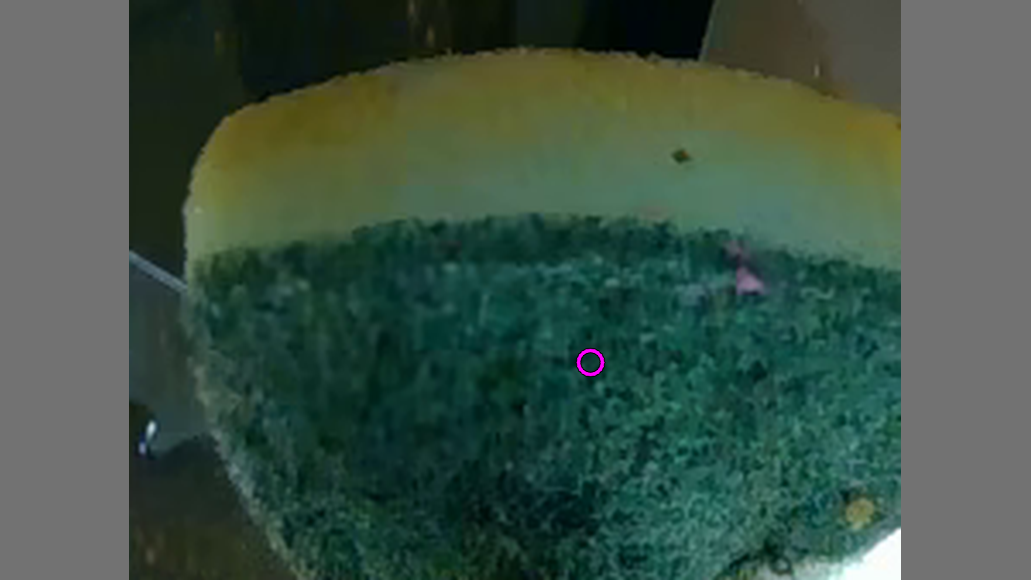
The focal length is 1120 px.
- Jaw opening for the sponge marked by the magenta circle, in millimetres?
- About 55 mm
